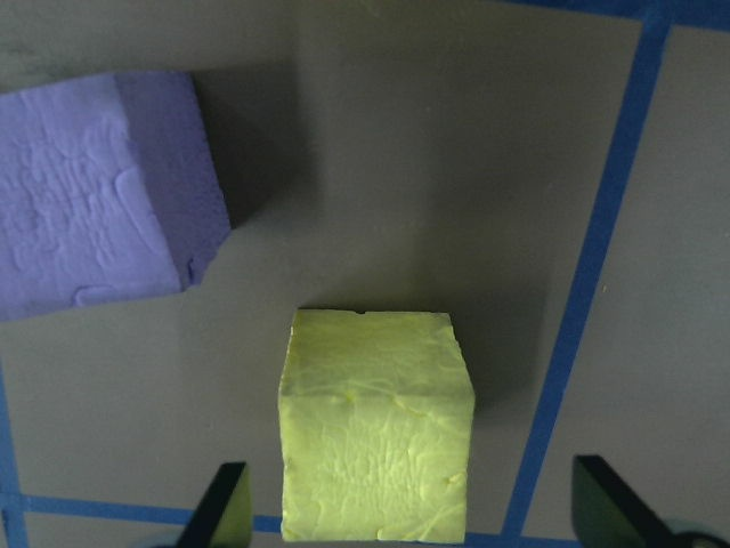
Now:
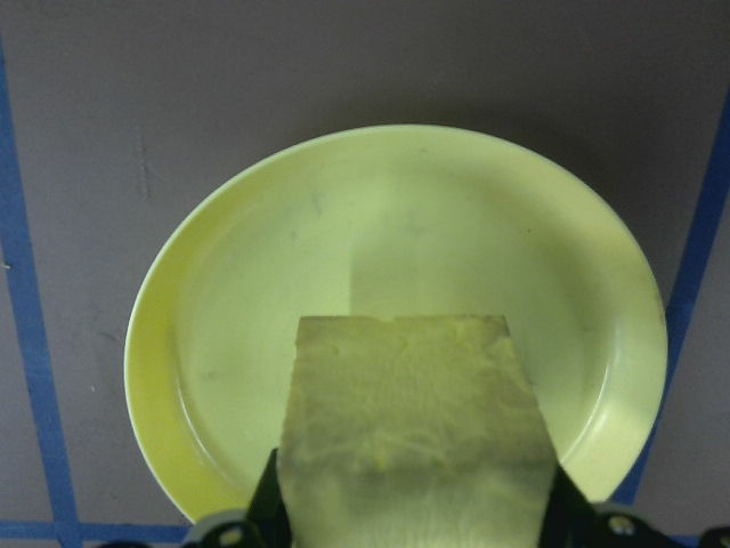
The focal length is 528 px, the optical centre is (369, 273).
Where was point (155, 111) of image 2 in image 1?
out of view
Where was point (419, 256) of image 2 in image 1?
out of view
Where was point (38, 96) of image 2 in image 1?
out of view
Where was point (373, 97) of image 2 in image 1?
out of view
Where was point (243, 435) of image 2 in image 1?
out of view
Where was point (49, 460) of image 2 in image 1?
out of view
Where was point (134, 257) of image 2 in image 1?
out of view
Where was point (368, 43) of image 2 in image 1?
out of view
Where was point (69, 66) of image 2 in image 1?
out of view
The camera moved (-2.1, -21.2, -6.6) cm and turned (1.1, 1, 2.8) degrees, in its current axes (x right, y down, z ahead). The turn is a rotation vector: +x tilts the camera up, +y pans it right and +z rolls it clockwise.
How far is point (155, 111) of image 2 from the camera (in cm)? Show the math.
In image 1: out of view, so can't triangulate
Estimated depth ≈ 16.7 cm
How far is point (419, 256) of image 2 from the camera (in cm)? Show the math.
In image 1: out of view, so can't triangulate
Estimated depth ≈ 18.6 cm
